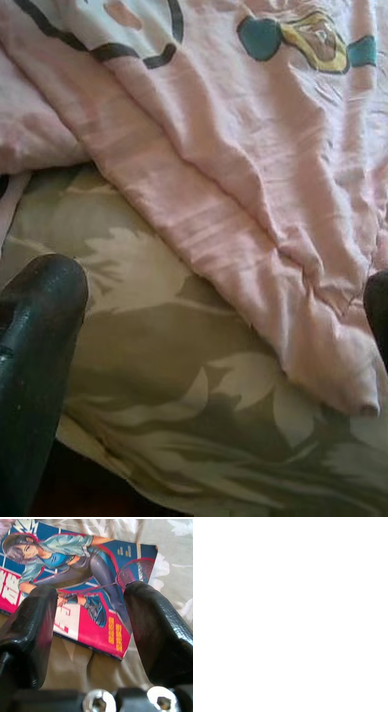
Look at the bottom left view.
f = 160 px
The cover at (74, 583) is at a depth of 194 millimetres.
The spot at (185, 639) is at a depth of 59 millimetres.
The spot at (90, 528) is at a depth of 246 millimetres.
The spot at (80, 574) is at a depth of 200 millimetres.
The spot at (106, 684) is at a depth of 166 millimetres.
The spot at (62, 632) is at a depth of 170 millimetres.
